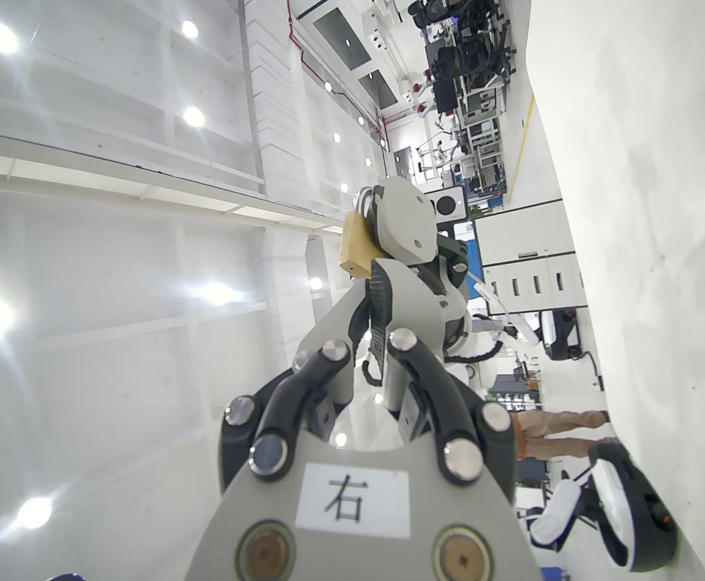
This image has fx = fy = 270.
- Would you say the point at x=478, y=109 or the point at x=325, y=348 is farther from the camera?
- the point at x=478, y=109
- Quick one: depth of the point at x=161, y=307, in m? Roughly is fine.
- 2.3 metres
- Need the closer of the point at x=170, y=411 and the point at x=207, y=121 to the camera.
- the point at x=170, y=411
- Can you tell how far the point at x=194, y=79 is from the camera, in m? Roughly is fine.
- 2.8 metres
- From the camera, how far is the point at x=170, y=98, in m? Roughly is fine.
- 2.6 metres
